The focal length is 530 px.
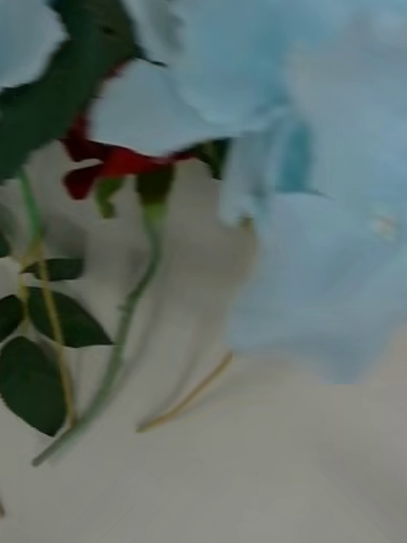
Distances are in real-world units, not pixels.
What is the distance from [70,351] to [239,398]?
0.353 ft

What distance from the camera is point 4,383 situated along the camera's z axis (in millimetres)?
325

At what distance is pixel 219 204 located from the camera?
0.766 ft

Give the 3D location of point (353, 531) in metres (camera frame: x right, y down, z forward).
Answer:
(0.071, 0.122, 0.262)

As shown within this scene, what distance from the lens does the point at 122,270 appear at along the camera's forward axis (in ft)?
0.900

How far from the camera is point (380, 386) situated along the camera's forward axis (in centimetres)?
22.8

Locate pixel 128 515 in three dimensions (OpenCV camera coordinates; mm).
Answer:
(-46, 149, 342)

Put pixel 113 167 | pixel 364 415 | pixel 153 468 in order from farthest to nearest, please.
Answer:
pixel 153 468 > pixel 364 415 > pixel 113 167

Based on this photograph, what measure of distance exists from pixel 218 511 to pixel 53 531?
6.02 inches

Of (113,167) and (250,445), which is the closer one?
(113,167)

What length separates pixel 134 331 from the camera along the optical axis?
0.937ft

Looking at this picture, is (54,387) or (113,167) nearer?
(113,167)

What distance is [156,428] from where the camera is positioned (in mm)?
303

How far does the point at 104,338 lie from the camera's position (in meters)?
0.297

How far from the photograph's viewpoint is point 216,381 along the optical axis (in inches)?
10.63

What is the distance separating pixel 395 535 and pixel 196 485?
0.343 feet

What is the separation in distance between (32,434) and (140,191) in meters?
0.238

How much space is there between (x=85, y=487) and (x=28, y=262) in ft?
0.502

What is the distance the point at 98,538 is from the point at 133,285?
19.4 cm

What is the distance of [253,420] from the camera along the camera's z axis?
26.8 centimetres

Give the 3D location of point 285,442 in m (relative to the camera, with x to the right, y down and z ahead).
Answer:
(0.039, 0.081, 0.263)

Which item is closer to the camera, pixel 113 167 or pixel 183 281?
pixel 113 167

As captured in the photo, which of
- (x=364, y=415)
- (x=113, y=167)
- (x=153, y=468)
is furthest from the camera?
(x=153, y=468)
